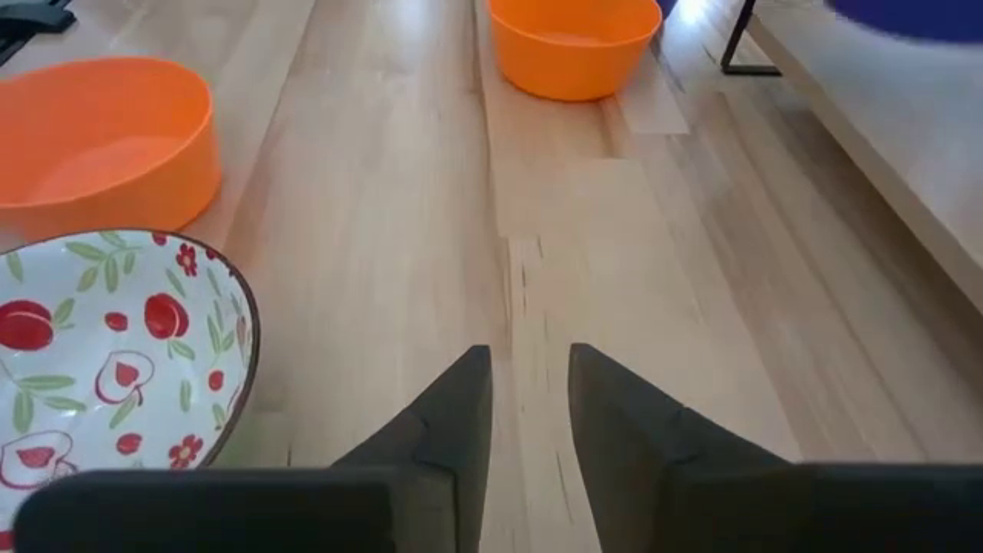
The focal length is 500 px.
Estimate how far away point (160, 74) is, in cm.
27.9
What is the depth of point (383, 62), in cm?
36.3
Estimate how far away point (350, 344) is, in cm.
21.4
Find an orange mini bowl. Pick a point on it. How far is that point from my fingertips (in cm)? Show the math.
Where the fingertips would meet: at (536, 367), depth ≈ 10.9 cm
Orange mini bowl: at (555, 51), depth ≈ 30.1 cm
Ahead = object depth - fingertip depth = 30.1 - 10.9 = 19.2 cm
Right of the fingertips ≈ 3.0 cm
Down from the fingertips ≈ -15.7 cm
Total distance = √(ahead² + right² + down²) = √(19.2² + 3.0² + (-15.7)²) = 25.0 cm
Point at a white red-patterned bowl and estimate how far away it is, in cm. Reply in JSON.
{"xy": [131, 321], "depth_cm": 18.9}
